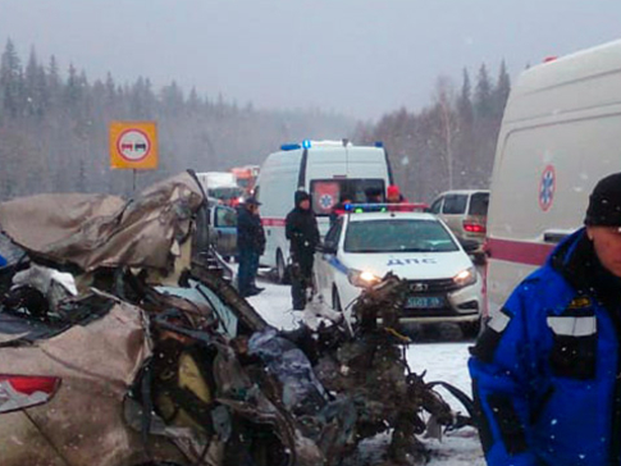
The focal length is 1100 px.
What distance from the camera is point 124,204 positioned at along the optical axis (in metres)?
6.35

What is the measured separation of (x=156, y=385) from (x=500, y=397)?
258cm

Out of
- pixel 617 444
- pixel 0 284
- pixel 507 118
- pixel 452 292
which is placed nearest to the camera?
pixel 617 444

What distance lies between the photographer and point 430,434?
23.1 ft

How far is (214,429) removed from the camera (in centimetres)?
545

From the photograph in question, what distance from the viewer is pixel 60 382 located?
4956 millimetres

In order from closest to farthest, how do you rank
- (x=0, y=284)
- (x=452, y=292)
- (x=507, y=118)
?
1. (x=0, y=284)
2. (x=507, y=118)
3. (x=452, y=292)

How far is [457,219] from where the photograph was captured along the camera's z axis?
2719 centimetres

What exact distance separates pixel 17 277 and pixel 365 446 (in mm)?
2565

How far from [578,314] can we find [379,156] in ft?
64.2

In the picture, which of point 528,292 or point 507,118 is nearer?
point 528,292

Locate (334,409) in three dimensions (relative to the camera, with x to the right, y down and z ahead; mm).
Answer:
(140, 1012, 6293)

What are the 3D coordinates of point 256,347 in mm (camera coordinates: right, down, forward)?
(-321, 689, 6610)

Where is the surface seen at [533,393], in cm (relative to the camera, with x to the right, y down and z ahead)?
(67, 48, 327)

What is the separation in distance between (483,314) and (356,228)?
3.75m

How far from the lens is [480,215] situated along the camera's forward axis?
27281 millimetres

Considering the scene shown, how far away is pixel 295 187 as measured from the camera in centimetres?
2281

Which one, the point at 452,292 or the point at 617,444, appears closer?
the point at 617,444

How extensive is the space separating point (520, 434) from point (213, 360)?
2613 millimetres

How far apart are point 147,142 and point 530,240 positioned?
11.6 m

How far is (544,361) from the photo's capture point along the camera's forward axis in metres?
3.22

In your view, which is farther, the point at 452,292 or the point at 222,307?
the point at 452,292

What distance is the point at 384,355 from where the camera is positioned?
6.91 meters
